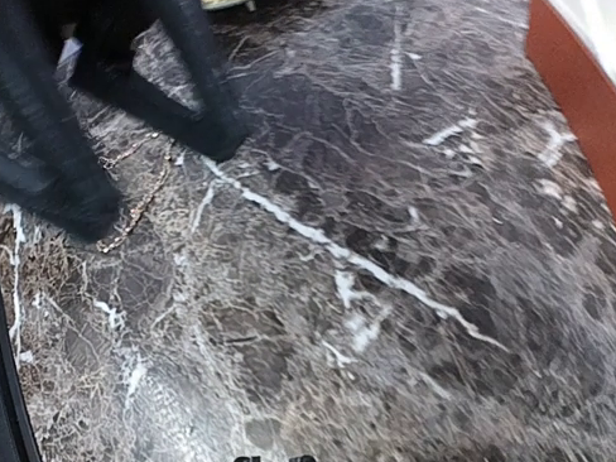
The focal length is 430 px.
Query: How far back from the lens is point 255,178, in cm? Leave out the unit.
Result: 26.8
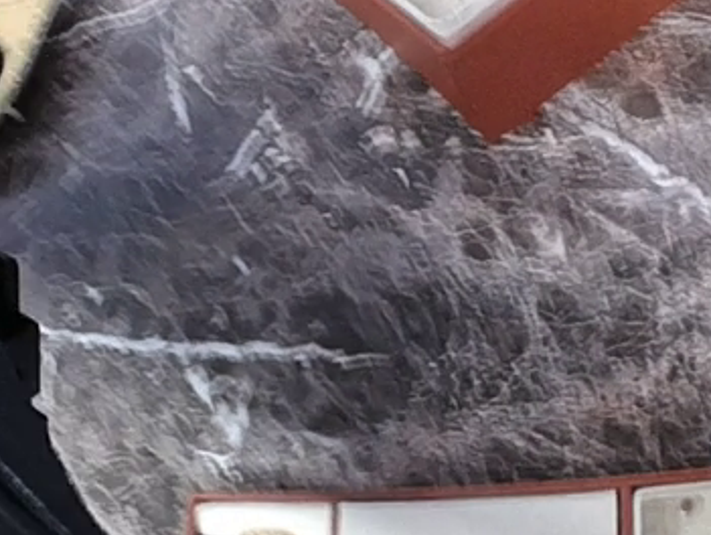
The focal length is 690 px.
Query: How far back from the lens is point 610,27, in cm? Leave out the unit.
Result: 25.1
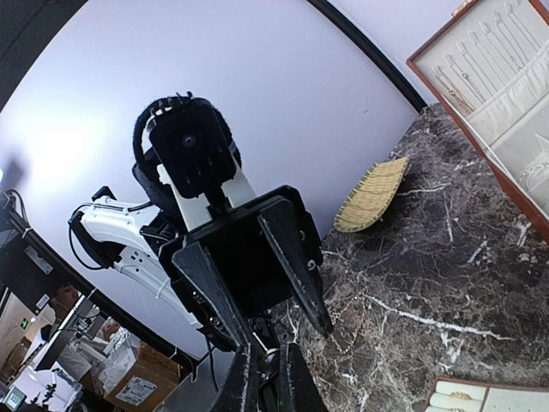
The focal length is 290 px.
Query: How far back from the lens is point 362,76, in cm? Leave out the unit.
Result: 75.1
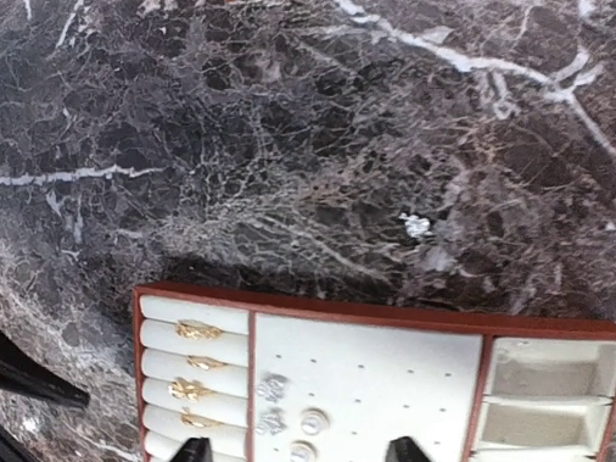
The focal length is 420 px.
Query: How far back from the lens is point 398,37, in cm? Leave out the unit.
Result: 16.6
